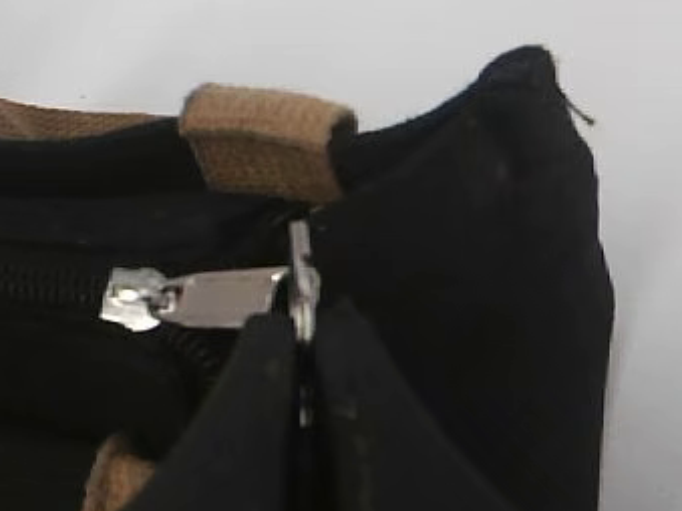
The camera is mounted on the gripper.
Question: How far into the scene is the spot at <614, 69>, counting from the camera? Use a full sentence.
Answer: The z-distance from the camera to the spot at <614, 69> is 13.5 inches.

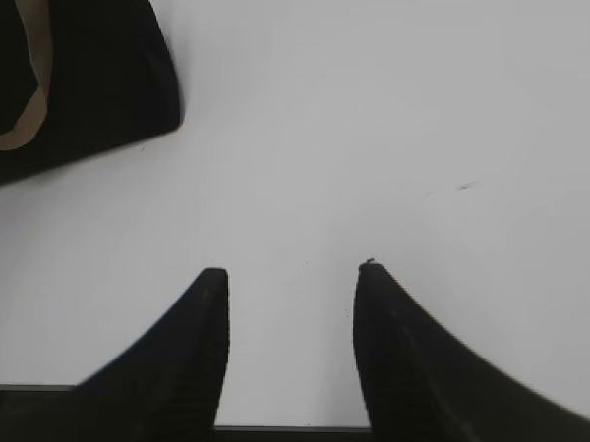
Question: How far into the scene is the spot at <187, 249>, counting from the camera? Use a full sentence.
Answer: The z-distance from the camera to the spot at <187, 249> is 14.8 inches.

